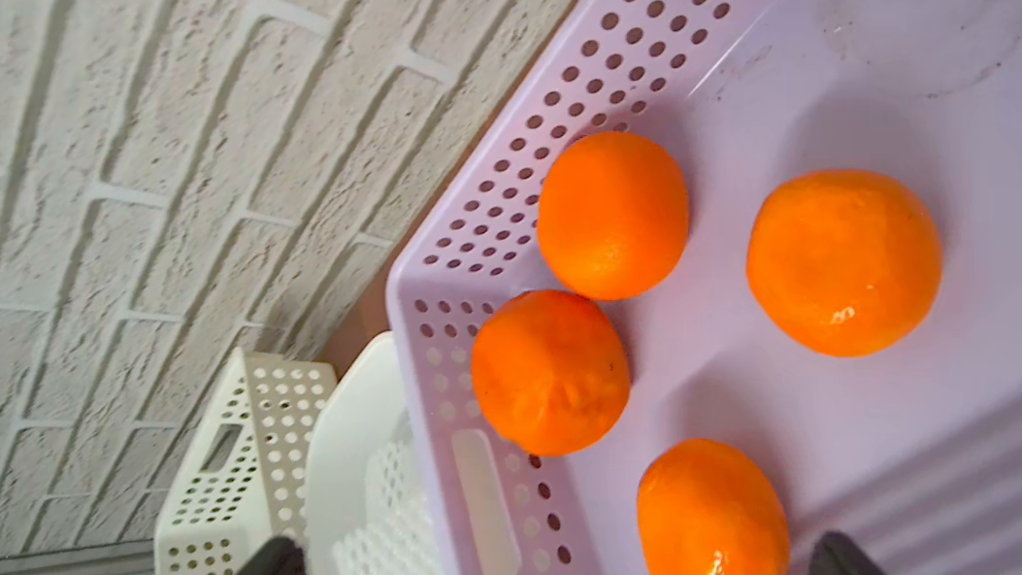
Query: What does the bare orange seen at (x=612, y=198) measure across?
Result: Approximately 7.0 centimetres
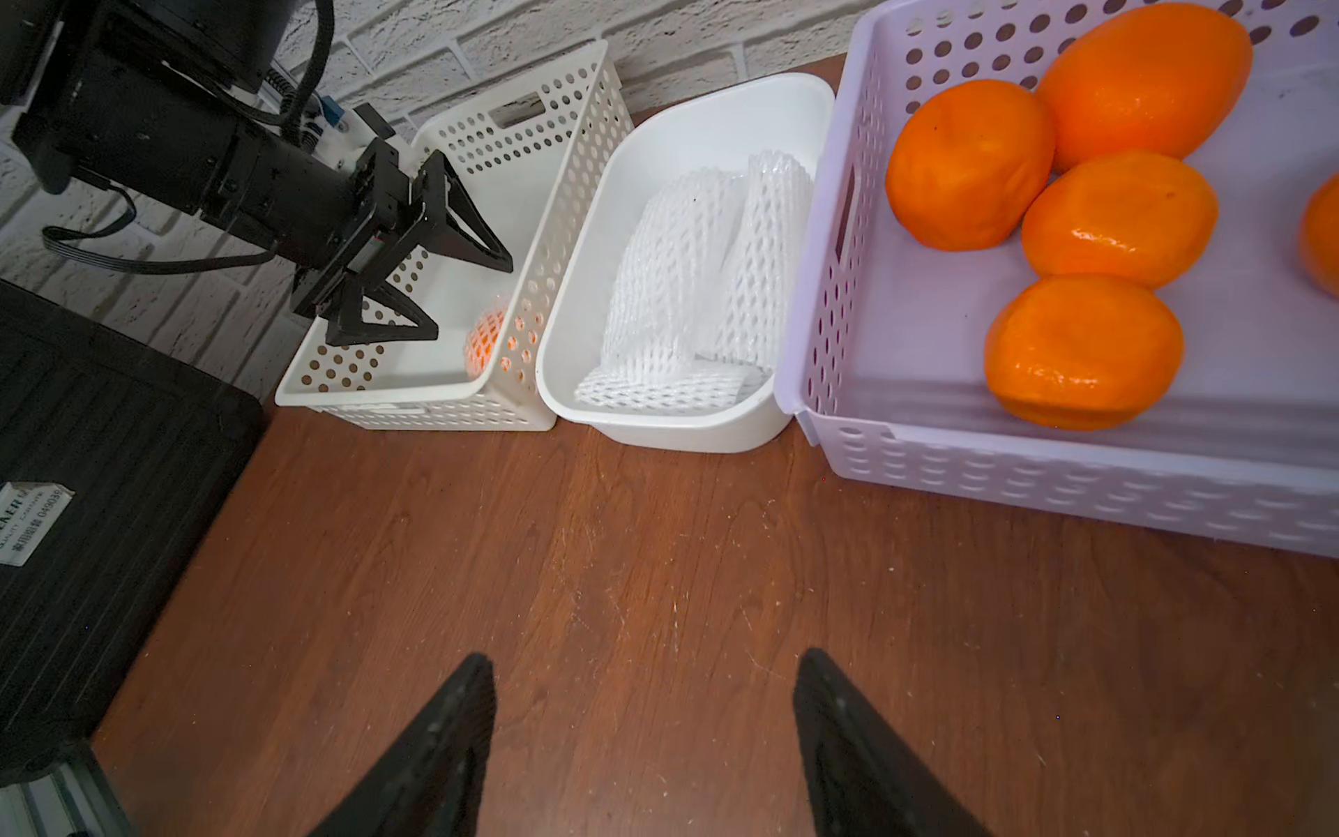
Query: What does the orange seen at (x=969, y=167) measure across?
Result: Approximately 6.9 centimetres
